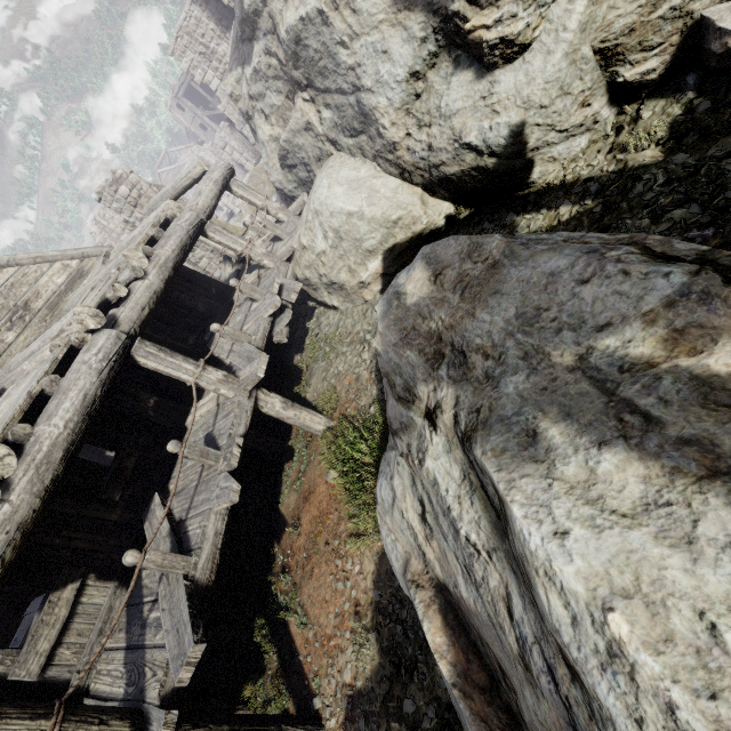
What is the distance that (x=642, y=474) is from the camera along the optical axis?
1264mm

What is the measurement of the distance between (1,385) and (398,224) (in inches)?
296

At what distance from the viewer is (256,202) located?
10.7 m

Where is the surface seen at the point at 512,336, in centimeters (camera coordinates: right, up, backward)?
(82, 16, -204)

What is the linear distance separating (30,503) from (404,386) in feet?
15.0

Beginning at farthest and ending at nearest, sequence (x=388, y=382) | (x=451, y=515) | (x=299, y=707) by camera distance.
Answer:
1. (x=299, y=707)
2. (x=388, y=382)
3. (x=451, y=515)

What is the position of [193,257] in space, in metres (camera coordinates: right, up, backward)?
(-7.53, 4.73, -16.02)

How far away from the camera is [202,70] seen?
70.8 ft

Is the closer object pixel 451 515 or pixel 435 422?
pixel 451 515

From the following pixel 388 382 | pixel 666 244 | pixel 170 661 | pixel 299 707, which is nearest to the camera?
pixel 666 244

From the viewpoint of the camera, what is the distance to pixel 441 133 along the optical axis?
6238mm

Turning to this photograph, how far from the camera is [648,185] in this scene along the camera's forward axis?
15.0 feet

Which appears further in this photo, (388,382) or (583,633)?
(388,382)

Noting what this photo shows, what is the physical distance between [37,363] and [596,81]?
29.8ft

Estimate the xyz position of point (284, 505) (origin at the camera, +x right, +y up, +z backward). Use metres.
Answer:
(-1.76, -3.06, -8.00)

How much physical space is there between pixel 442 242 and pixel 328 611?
5.78 meters

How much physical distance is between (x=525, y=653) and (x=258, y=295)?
8191 mm

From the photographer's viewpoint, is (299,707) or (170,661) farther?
(299,707)

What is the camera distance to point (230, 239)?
8953mm

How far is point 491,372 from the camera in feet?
6.89

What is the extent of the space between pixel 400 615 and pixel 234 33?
1470 centimetres

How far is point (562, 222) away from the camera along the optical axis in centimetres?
538

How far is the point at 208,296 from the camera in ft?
34.2
